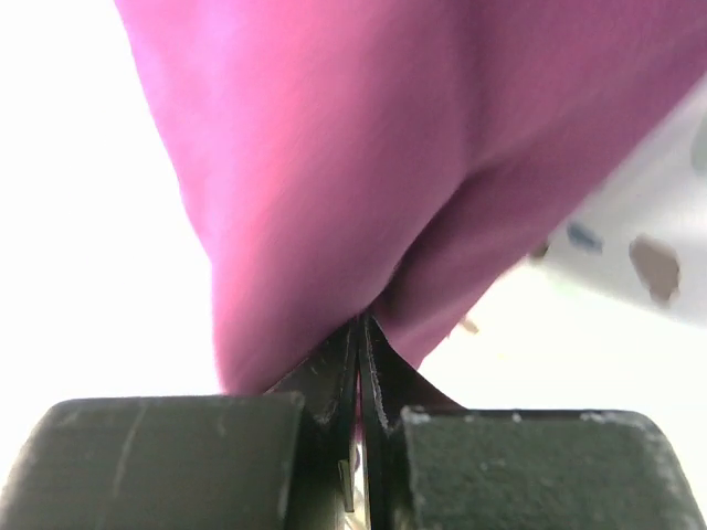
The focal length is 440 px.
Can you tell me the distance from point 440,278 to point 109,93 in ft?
2.101

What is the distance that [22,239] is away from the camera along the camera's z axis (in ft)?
1.882

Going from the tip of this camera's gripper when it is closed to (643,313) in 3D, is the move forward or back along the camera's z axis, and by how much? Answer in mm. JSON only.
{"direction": "back", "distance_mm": 19}

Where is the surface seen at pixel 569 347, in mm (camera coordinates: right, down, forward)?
(79, 29, 164)

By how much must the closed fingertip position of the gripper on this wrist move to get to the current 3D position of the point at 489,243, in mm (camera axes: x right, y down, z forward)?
(36, -26, -32)

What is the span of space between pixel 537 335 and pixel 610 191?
75 millimetres

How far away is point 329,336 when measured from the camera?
12.1cm

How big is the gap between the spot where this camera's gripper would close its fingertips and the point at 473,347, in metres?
0.094

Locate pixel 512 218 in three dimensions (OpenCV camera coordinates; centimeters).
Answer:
(3.8, -1.4, 10.9)

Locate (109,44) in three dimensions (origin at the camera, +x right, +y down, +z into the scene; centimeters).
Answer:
(-28.6, -25.7, 48.6)

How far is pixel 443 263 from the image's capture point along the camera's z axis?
4.89 inches

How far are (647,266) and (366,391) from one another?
9.1cm

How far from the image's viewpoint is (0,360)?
1.928ft

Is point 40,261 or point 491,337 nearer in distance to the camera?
point 491,337

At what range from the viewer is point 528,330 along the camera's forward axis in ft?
0.585

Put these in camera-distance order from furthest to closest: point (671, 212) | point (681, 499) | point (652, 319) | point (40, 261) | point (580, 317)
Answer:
point (40, 261) > point (580, 317) > point (652, 319) > point (671, 212) > point (681, 499)

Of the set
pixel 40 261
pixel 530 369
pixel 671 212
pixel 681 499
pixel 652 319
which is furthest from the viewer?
pixel 40 261

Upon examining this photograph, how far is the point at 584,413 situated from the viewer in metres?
0.033

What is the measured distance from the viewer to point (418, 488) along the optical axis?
0.030 meters

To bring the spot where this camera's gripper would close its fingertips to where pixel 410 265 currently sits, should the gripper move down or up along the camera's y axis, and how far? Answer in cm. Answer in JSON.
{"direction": "up", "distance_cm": 2.0}

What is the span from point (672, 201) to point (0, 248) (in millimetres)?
717

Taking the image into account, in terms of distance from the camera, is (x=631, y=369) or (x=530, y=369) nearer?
(x=631, y=369)

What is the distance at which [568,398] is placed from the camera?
0.182m

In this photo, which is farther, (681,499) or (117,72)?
(117,72)

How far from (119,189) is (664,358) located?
67.7 centimetres

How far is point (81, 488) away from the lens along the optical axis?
0.096 feet

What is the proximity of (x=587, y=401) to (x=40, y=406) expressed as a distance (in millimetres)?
732
